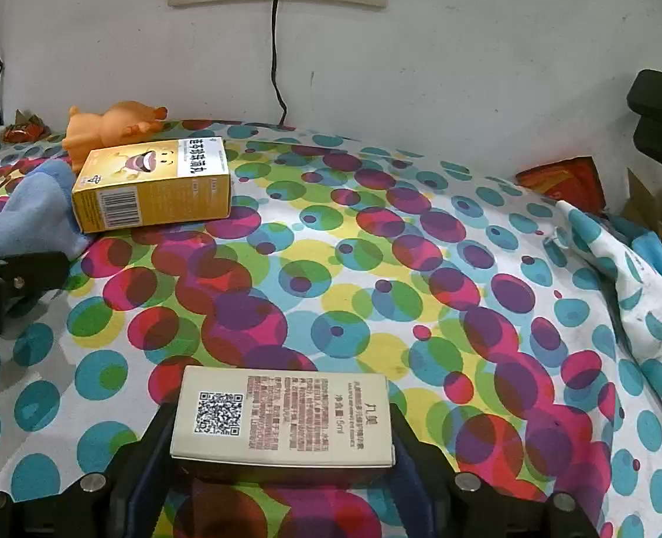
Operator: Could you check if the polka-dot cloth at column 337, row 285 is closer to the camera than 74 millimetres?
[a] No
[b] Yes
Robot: a
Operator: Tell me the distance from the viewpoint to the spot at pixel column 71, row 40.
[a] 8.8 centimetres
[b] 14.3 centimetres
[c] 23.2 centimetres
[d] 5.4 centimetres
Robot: c
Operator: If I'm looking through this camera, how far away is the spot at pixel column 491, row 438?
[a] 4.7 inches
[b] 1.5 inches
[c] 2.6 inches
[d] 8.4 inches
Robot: a
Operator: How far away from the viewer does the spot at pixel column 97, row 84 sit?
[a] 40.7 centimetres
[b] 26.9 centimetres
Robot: b
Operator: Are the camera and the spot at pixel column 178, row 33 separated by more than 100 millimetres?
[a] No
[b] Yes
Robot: b
